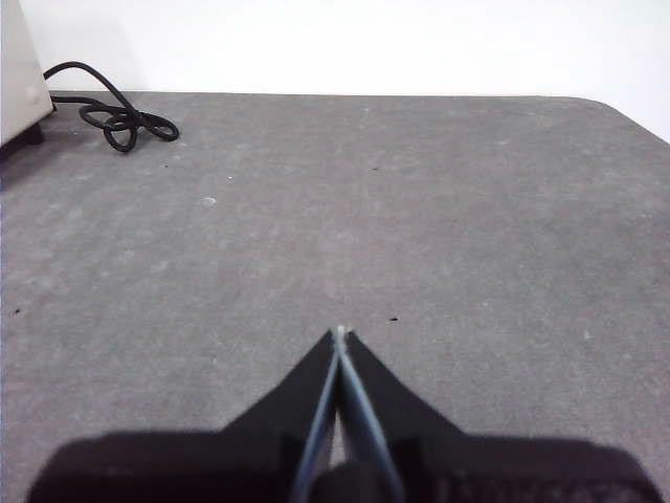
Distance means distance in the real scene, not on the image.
Q1. I'd like to know the distance between the spot at (x=415, y=25) and the spot at (x=434, y=20).
A1. They're about 29 millimetres apart.

Q2. Check: the spot at (x=434, y=20) nearer than 1000 millimetres to camera?
A2. Yes

Q3. Camera distance of the spot at (x=415, y=25)?
A3. Its depth is about 699 millimetres.

Q4. Compute the depth of the spot at (x=140, y=416) in camera coordinates.
A4. It's roughly 249 millimetres from the lens.

Q5. What's the depth of the spot at (x=469, y=217) in this frame?
A5. Its depth is about 431 millimetres.

Q6. What distance is the spot at (x=75, y=22) from the camera at?
A6. The depth is 682 millimetres.

